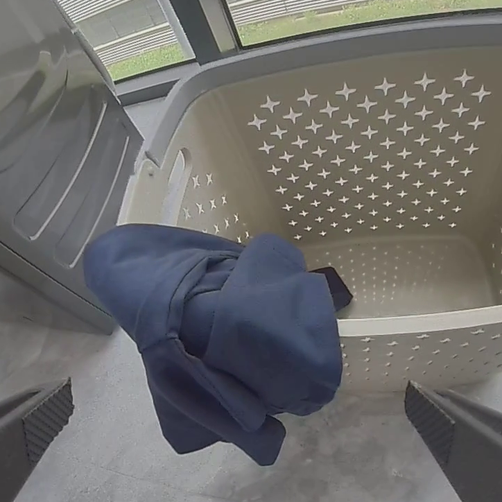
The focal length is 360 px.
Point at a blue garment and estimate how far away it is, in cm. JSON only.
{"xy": [235, 329], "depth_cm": 18.9}
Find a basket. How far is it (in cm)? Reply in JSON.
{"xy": [485, 195], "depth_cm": 40.6}
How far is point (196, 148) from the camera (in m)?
0.38
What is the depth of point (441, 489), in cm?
32.3
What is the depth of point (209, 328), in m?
0.19
